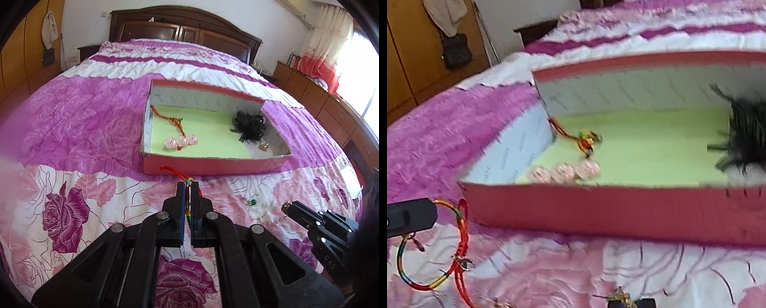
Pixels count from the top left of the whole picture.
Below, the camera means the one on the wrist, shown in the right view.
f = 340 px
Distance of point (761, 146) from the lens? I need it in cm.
24.7 centimeters.
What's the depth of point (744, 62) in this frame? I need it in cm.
27.3 centimeters.
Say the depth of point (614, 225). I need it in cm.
21.9 centimeters.
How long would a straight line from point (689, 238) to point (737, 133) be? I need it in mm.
137 millimeters.
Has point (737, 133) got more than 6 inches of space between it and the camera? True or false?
True.
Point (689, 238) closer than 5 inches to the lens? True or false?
False.
